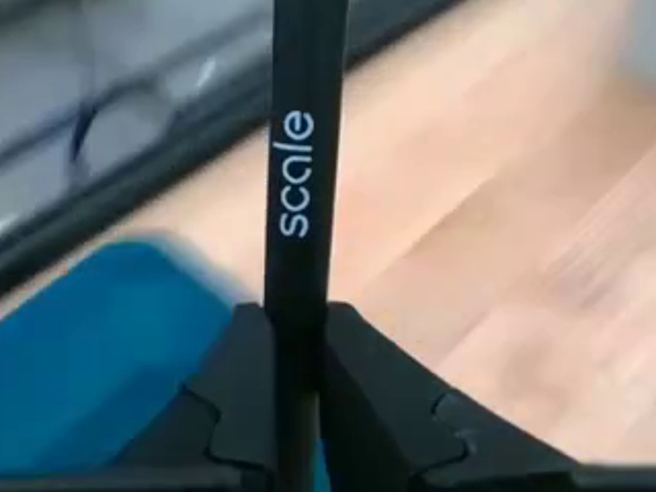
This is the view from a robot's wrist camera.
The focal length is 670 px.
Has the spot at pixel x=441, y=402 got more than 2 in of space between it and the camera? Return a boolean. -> true
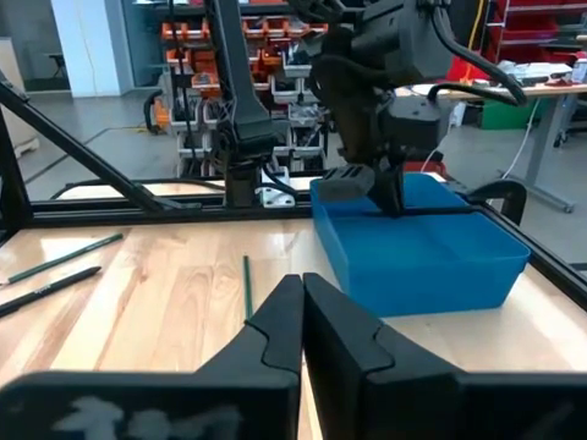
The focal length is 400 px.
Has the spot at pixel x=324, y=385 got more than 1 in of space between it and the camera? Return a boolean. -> true
